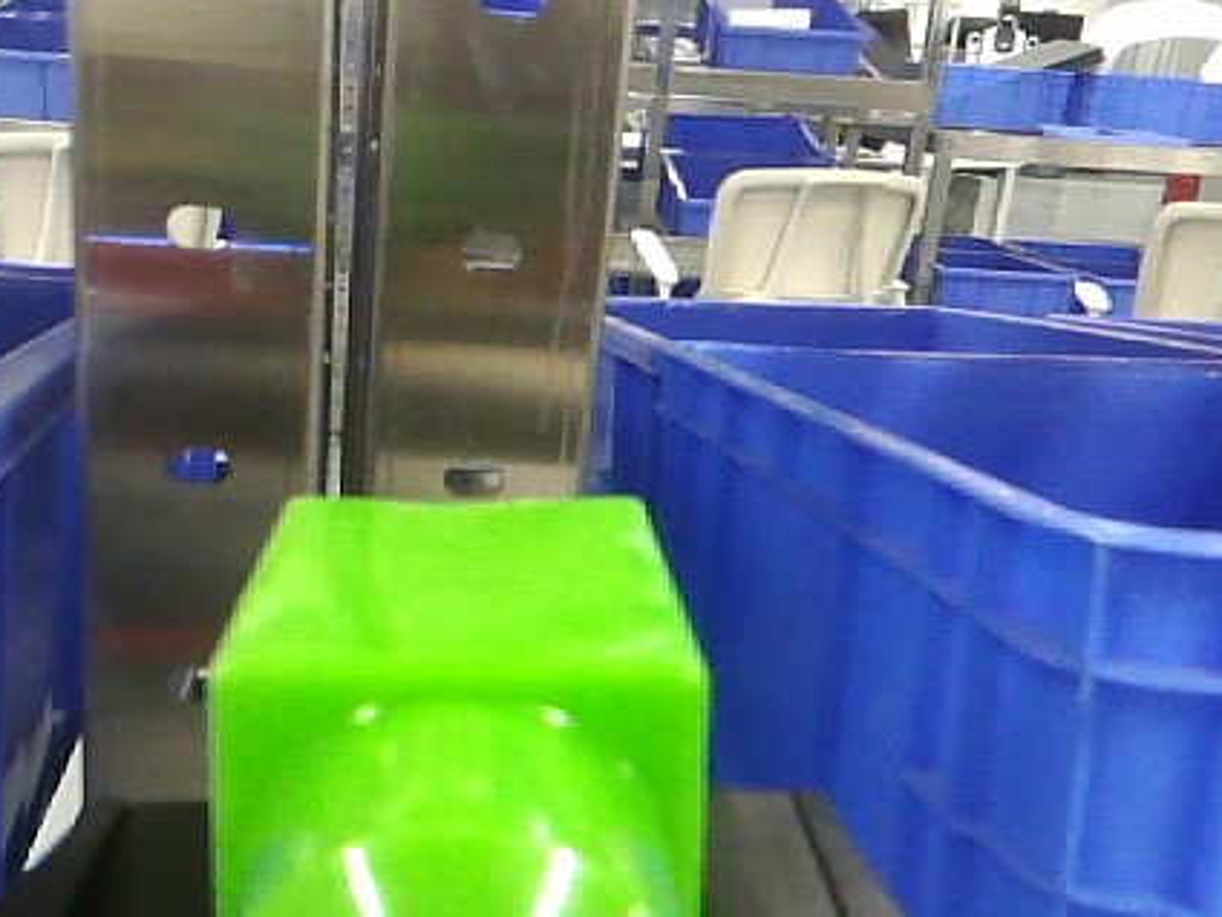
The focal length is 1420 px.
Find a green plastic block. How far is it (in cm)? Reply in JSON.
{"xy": [453, 690], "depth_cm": 8.9}
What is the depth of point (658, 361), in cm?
63.2
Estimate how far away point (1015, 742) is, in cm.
29.8
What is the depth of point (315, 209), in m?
0.269
